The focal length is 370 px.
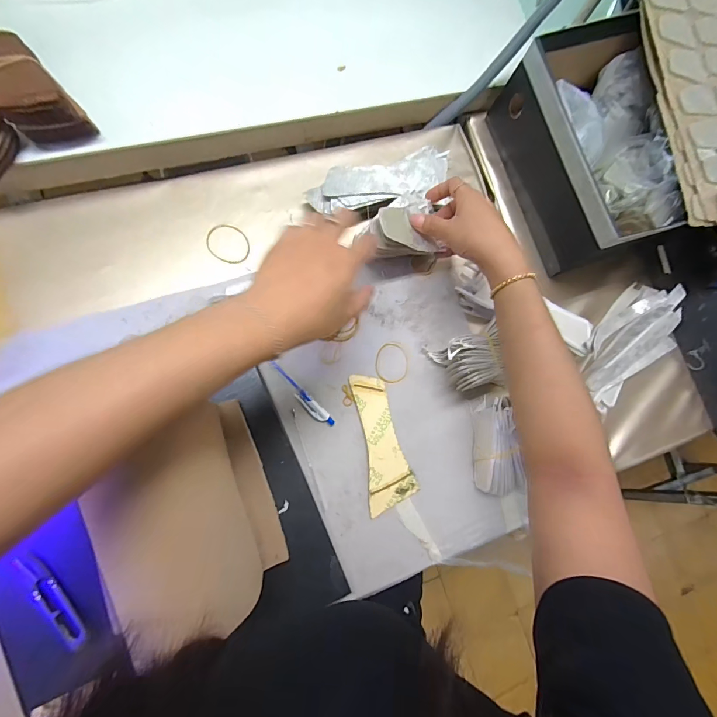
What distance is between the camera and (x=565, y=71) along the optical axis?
0.529 meters

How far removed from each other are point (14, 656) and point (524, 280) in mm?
568

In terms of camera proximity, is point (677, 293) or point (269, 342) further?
point (677, 293)

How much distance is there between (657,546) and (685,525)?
0.168 meters

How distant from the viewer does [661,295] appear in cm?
50.6

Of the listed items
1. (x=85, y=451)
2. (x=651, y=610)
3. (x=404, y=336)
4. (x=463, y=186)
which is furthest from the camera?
(x=404, y=336)

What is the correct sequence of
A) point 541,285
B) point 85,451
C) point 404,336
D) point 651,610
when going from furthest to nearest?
point 541,285 → point 404,336 → point 651,610 → point 85,451

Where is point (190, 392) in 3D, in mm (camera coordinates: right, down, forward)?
(-96, 20, 216)

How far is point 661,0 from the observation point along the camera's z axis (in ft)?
1.448

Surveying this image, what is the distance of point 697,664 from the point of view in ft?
4.598

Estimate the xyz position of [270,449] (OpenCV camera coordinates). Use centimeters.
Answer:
(-9.4, 9.7, 39.7)

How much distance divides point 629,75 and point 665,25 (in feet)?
0.172

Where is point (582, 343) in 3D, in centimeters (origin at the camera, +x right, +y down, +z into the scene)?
(27.3, -1.8, 45.0)

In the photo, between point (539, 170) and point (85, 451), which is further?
point (539, 170)

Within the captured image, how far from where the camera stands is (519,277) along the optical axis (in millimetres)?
339

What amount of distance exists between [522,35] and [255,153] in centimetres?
34.5

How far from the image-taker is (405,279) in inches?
18.86

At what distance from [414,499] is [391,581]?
0.305 ft

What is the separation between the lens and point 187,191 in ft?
1.528

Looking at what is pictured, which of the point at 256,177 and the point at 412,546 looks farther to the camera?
the point at 256,177

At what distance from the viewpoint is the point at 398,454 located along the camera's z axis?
432mm

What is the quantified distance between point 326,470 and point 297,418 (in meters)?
0.069

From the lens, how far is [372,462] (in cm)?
42.6
